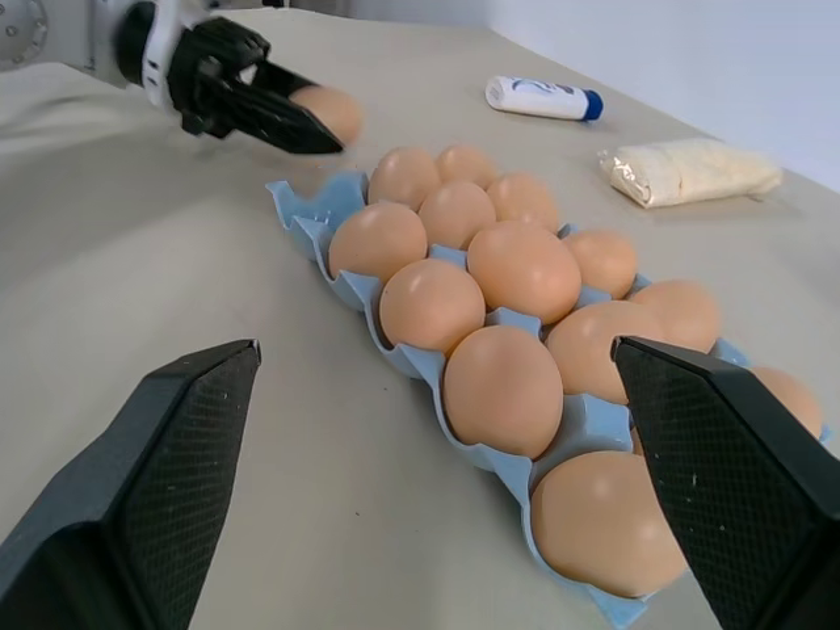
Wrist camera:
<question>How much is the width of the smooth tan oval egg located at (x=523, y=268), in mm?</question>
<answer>Around 51 mm across.</answer>
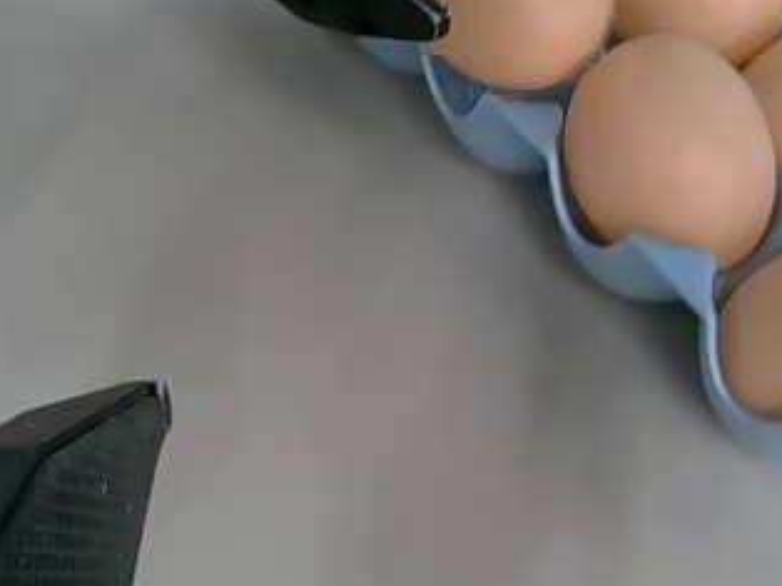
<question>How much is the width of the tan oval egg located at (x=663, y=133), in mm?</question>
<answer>Around 43 mm across.</answer>
